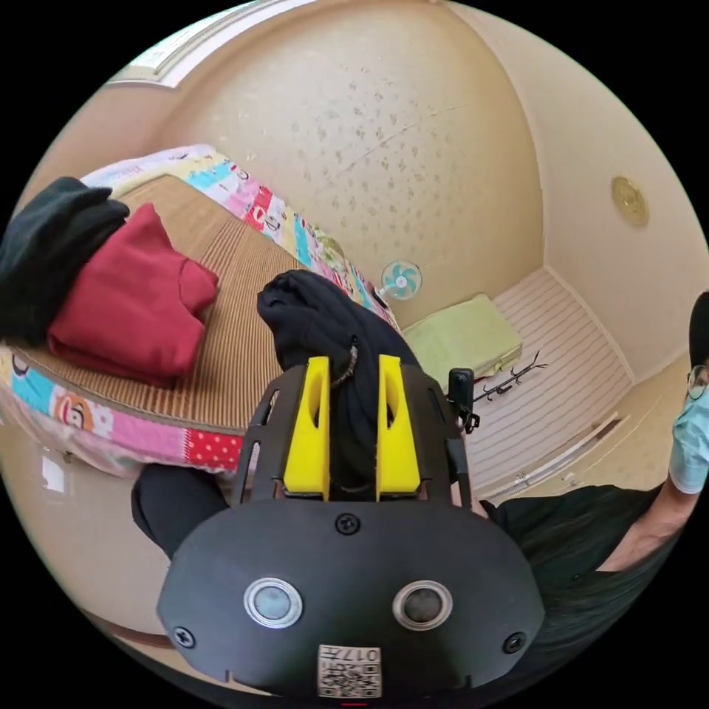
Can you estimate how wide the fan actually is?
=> The fan: about 37 centimeters.
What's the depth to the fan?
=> It's 179 centimeters away.
